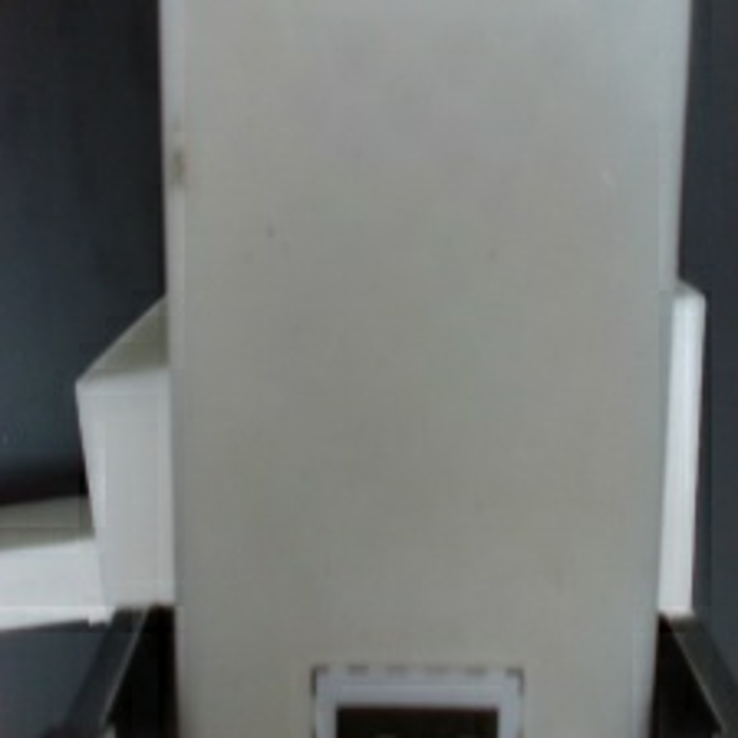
How far away does point column 103, row 284 sit from the point where this was shot? Use millimetres. Number only.
232
What's the z-distance of point column 133, row 235 from the camera? Use millimetres. Number only.
229
Not the pixel distance, the real one: how far is point column 103, row 284 from point column 37, row 525? Use millimetres. Number only.
68
How far does point column 143, row 235 lie from the point of view of this shot? Use millimetres. Number only.
229
what is distance of point column 37, row 525 to the camera
Use millimetres. Number only.
234
